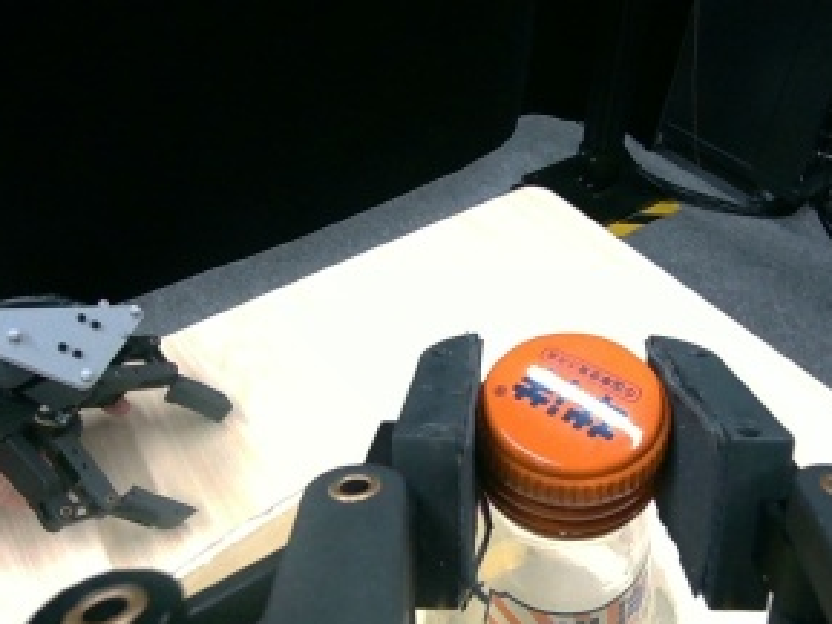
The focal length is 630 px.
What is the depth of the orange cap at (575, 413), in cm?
9.4
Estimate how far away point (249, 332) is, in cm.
50.0
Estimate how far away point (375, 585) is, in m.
0.055
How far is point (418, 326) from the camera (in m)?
0.512
